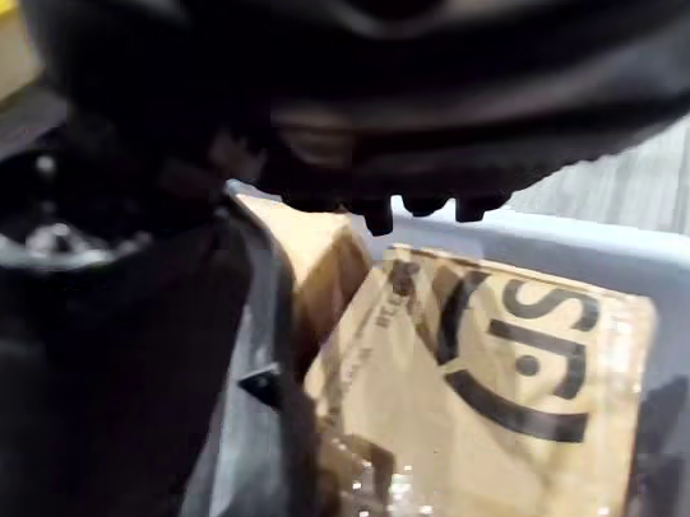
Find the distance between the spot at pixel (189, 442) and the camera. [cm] It's roughly 7.2 centimeters from the lens.
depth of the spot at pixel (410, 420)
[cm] 14.7 centimeters, roughly.
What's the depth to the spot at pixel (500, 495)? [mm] Around 127 millimeters.
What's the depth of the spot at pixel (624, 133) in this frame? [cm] Looks like 5.8 centimeters.
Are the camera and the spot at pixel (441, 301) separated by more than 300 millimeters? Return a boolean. false
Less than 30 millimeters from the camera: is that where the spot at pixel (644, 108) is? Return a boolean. false
